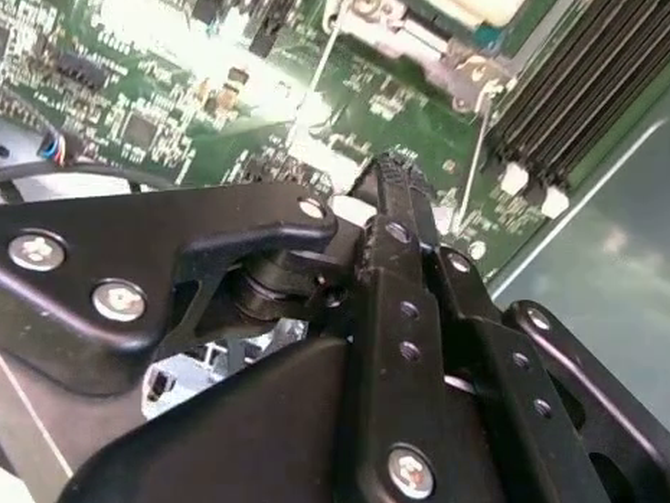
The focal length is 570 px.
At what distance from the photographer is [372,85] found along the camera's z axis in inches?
8.21

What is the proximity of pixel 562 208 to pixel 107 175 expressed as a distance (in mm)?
177

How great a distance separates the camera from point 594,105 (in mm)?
207

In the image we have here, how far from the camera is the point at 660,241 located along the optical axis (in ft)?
0.61

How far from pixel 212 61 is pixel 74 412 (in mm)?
163

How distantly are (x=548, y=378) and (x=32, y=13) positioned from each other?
7.91 inches

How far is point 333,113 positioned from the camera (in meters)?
0.21

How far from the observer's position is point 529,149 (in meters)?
0.22

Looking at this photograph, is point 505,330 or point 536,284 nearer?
point 505,330

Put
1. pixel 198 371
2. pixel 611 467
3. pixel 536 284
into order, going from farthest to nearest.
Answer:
1. pixel 536 284
2. pixel 198 371
3. pixel 611 467

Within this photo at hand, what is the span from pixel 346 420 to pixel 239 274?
0.05 meters

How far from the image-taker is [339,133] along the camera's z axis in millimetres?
220

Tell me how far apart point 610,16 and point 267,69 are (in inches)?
4.80

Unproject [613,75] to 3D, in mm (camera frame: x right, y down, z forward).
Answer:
(101, -64, 201)

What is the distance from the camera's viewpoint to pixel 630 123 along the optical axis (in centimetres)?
21.4

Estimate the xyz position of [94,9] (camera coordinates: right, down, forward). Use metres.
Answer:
(-0.083, -0.083, 0.194)

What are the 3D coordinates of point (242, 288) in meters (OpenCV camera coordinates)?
(-0.017, 0.007, 0.109)

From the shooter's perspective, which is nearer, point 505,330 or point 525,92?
point 505,330

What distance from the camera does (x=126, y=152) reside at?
226 mm

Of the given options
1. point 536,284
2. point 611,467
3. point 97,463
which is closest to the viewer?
point 97,463

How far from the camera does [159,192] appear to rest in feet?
0.31

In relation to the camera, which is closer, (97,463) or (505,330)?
(97,463)

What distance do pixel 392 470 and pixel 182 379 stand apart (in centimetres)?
13.6
